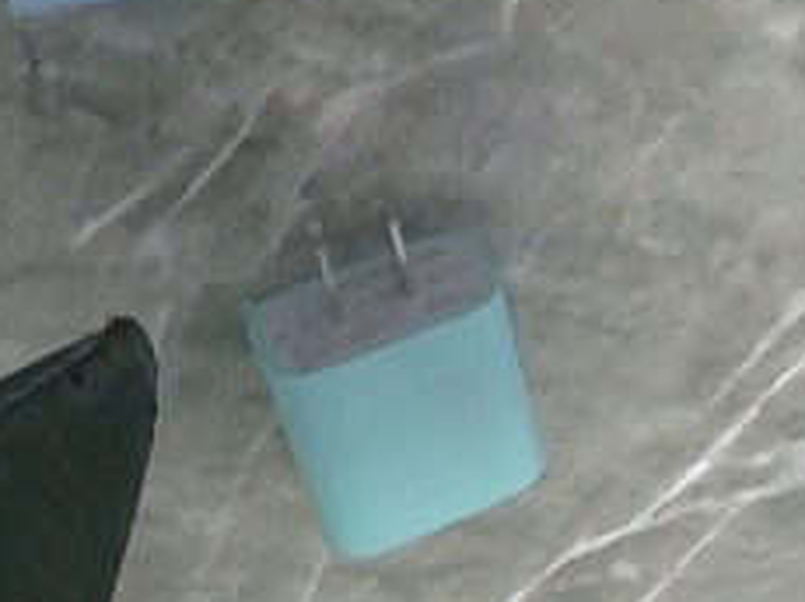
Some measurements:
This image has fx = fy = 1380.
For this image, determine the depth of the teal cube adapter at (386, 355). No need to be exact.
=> ~22 cm
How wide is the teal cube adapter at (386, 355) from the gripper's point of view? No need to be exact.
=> ~4 cm
